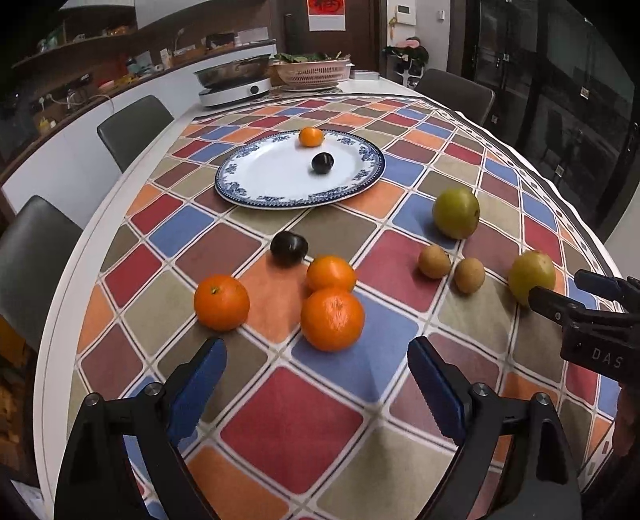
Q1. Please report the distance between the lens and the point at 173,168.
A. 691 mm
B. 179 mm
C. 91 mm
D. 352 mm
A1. D.

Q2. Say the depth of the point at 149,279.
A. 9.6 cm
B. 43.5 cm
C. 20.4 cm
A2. C.

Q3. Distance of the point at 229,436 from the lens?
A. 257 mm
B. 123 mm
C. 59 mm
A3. B.

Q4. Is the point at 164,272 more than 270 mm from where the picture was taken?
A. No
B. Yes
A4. A.

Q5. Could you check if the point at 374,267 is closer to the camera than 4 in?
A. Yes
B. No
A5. B.

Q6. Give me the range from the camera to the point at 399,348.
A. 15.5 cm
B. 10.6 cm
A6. A.

